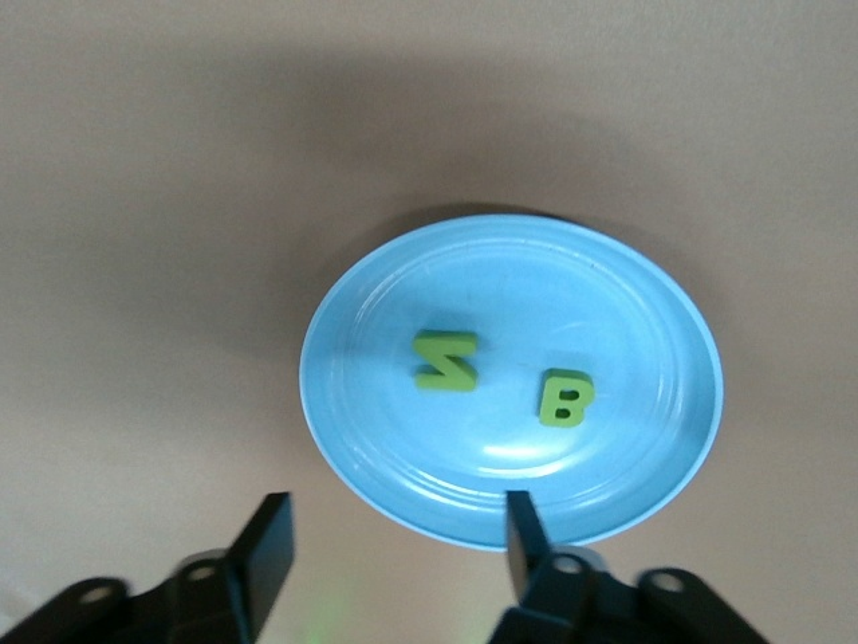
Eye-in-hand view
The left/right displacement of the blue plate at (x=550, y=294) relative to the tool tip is 7 centimetres right.
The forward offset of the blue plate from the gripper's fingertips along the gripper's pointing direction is 8 centimetres.
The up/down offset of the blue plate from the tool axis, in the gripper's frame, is 6 centimetres up.
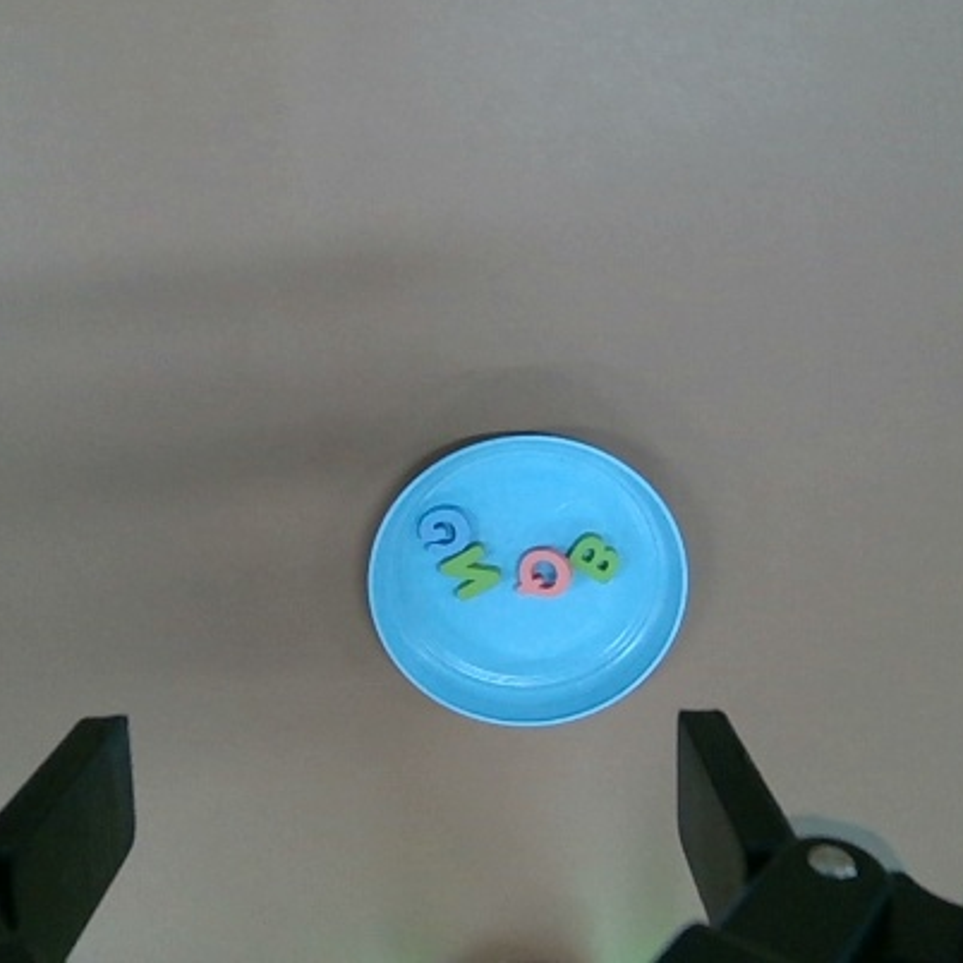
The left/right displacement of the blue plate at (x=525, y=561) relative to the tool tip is 5 centimetres right.
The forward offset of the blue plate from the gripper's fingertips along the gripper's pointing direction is 42 centimetres.
